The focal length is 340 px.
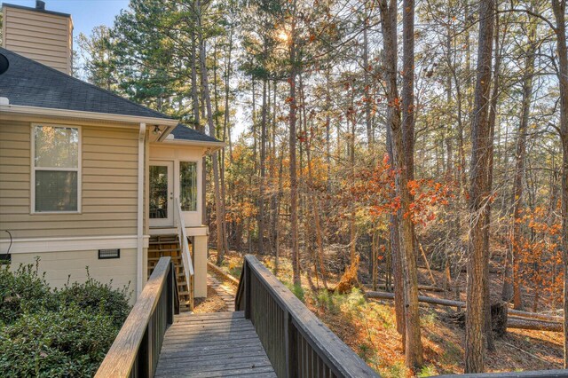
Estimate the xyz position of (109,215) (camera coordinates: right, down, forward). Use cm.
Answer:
(-330, 49, 652)

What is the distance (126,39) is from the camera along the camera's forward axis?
1722cm

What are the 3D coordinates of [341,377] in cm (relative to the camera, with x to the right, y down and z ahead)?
(24, 79, 144)

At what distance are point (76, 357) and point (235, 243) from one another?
22.0 meters

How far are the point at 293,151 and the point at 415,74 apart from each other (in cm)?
560

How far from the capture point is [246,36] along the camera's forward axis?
1448cm

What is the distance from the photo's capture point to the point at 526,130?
5.71 metres

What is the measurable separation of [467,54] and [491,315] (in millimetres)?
7742

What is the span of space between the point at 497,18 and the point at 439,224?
4193mm

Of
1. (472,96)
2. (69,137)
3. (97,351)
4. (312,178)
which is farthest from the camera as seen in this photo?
(312,178)

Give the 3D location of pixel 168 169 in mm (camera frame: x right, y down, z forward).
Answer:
(-3142, -518, 9359)

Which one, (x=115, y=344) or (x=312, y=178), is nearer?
(x=115, y=344)

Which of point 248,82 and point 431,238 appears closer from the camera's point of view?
point 431,238

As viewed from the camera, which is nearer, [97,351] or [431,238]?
[97,351]

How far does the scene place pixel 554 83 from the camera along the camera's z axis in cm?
638

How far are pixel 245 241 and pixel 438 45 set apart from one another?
2240 centimetres

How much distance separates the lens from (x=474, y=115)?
18.6 ft

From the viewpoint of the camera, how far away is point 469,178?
19.2 feet

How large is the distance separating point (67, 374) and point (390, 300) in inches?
471

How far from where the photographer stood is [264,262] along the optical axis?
709 inches

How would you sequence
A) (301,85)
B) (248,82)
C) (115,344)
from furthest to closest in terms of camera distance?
1. (248,82)
2. (301,85)
3. (115,344)

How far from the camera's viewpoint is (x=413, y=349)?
6.38 meters

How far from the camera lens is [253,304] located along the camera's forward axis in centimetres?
436
